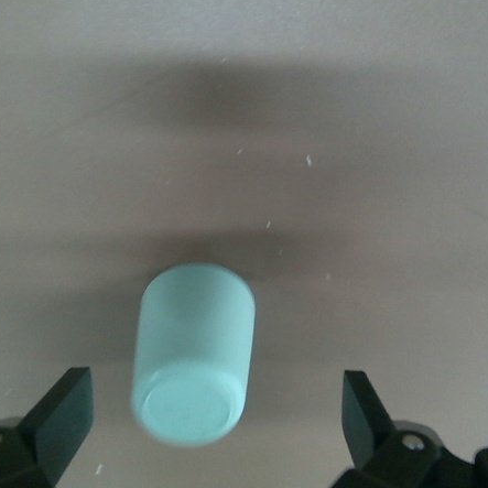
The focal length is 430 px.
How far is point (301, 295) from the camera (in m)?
0.281
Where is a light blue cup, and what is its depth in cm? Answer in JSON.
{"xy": [197, 308], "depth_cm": 23.6}
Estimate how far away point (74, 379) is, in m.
0.137
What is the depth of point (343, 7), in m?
0.213
